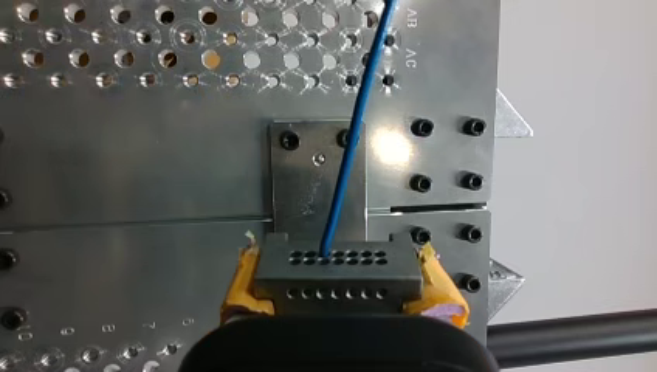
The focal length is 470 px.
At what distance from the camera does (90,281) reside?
237 millimetres

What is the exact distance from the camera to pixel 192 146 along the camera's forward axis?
235 mm

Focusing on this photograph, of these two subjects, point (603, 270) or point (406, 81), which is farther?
point (603, 270)

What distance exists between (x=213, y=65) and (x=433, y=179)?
0.130 meters

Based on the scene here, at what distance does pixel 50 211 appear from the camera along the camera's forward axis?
0.228 meters

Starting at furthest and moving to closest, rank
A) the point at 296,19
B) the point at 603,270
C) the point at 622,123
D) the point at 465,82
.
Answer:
the point at 603,270, the point at 622,123, the point at 465,82, the point at 296,19

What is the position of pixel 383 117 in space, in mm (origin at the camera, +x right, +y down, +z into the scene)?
(28, -44, 249)

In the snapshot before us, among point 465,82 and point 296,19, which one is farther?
point 465,82

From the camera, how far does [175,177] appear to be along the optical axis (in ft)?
0.773

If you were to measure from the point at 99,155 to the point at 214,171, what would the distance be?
0.054m

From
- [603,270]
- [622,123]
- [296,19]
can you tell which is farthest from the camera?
[603,270]

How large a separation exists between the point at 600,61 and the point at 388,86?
15.6 cm

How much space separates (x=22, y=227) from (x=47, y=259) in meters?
0.019

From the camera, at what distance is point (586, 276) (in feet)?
1.091

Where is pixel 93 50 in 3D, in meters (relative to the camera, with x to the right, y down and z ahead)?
(-0.111, -0.070, 0.220)

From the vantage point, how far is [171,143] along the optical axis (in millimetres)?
233

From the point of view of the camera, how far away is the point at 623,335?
33.5 cm

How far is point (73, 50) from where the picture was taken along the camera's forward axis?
21.9cm

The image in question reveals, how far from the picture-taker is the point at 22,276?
0.231 m

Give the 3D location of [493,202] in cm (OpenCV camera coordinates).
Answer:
(10.7, 0.2, 30.7)

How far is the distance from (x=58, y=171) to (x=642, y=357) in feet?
1.304

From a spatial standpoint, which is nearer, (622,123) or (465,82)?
(465,82)

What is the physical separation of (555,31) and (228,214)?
0.749ft
